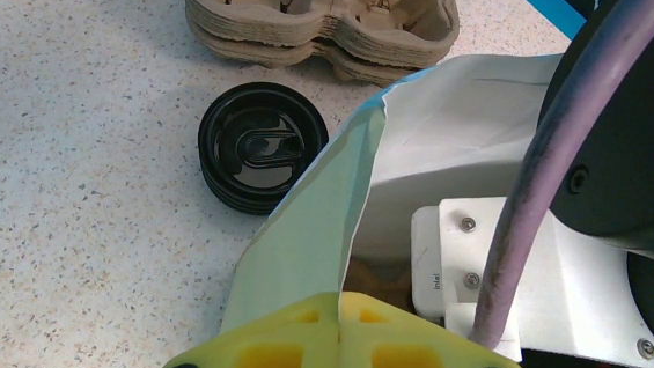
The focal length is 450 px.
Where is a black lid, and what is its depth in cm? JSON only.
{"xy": [262, 132], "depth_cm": 33.1}
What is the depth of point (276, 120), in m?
0.336
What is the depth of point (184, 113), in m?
0.361
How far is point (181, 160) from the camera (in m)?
0.346
